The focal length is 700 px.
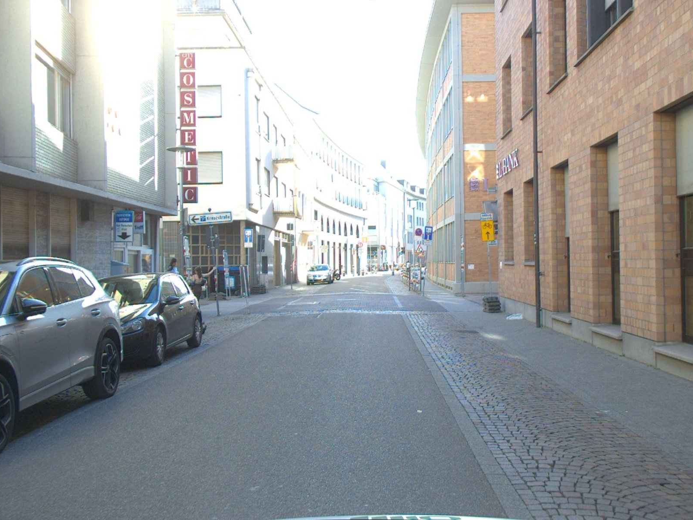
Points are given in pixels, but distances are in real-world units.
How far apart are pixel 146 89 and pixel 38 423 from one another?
15.3 m

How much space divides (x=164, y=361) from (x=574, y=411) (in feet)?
22.3

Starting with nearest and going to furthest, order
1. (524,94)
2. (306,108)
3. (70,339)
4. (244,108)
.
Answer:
1. (70,339)
2. (524,94)
3. (244,108)
4. (306,108)

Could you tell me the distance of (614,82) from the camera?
11628 millimetres

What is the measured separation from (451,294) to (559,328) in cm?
1639

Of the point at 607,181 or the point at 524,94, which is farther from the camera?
the point at 524,94

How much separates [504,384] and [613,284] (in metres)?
4.95

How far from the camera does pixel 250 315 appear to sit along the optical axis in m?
22.1

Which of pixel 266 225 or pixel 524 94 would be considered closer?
pixel 524 94

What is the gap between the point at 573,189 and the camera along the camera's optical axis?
14.2m

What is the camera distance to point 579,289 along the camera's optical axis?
13.9 m

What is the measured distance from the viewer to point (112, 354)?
875cm

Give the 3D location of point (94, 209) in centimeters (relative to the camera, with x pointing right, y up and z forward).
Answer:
(-605, 117, 1703)

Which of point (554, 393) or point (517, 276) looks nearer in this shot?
point (554, 393)

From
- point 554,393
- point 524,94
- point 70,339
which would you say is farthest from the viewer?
point 524,94

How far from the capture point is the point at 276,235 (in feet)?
147

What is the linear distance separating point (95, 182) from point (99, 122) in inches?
53.3

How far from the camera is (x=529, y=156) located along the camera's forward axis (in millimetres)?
18225

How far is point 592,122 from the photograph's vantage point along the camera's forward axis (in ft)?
42.0

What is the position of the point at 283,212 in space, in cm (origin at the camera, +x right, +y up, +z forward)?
(-390, 283, 4334)

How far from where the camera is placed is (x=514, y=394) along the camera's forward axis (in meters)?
8.32

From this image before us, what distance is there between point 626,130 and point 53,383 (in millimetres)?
9319

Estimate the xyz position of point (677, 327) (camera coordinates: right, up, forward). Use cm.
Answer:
(474, -93, 989)
